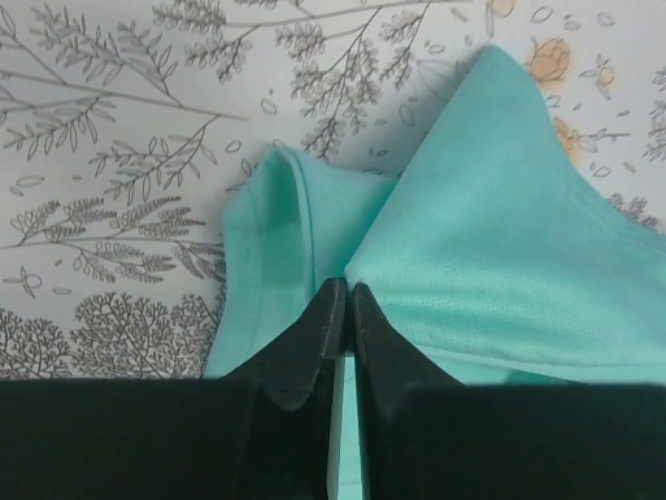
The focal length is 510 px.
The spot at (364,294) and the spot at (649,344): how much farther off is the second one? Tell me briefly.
Roughly 0.097 meters farther from the camera.
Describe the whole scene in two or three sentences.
A folded and rumpled teal-green cloth lies on a pale surface printed with dark line drawings of leaves and branches, with a few orange touches. Two dark gripper fingers reach in from the bottom of the view, their tips meeting at the cloth.
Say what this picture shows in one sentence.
A dark two-fingered gripper is positioned at a rumpled teal cloth on a light surface with a leafy pattern.
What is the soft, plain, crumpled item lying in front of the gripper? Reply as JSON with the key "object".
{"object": "cloth"}
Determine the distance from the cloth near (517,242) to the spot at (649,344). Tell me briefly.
Just about 0.088 meters.
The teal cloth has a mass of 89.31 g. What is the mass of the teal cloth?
89.31 g
